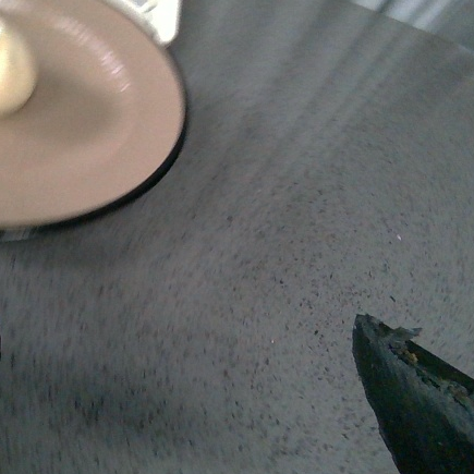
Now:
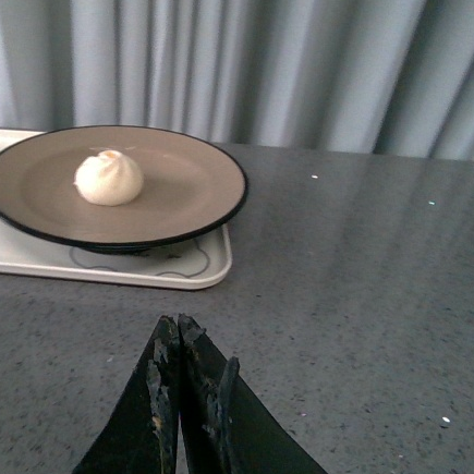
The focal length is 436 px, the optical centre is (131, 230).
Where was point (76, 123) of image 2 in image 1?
out of view
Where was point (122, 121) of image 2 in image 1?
out of view
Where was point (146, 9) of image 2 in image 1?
out of view
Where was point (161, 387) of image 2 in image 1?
on the gripper
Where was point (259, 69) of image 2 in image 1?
out of view
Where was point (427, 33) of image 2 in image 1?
out of view
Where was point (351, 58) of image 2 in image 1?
out of view
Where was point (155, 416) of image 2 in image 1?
on the gripper
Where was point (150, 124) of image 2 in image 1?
out of view
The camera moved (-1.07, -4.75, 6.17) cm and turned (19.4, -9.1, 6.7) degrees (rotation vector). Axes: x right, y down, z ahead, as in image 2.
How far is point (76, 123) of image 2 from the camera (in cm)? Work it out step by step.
In image 1: out of view, so can't triangulate
Depth ≈ 60.9 cm
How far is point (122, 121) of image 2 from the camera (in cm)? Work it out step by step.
In image 1: out of view, so can't triangulate
Depth ≈ 58.7 cm
